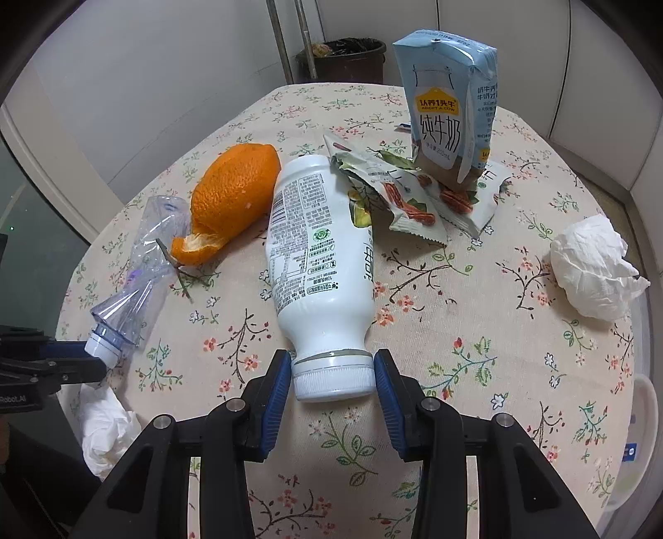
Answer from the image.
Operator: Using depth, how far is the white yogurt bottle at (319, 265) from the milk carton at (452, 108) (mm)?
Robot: 122 mm.
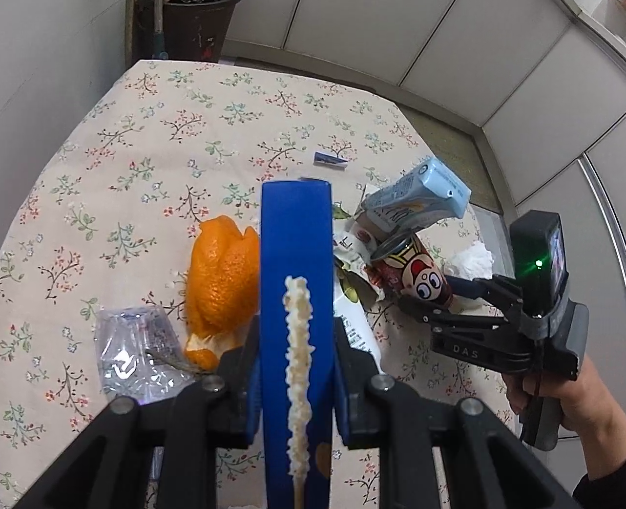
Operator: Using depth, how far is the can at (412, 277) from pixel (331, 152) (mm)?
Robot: 195 mm.
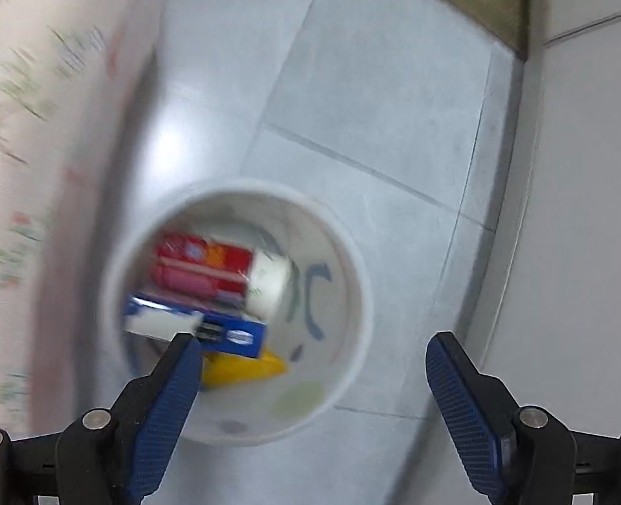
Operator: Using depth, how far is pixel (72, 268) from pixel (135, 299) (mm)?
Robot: 108 mm.
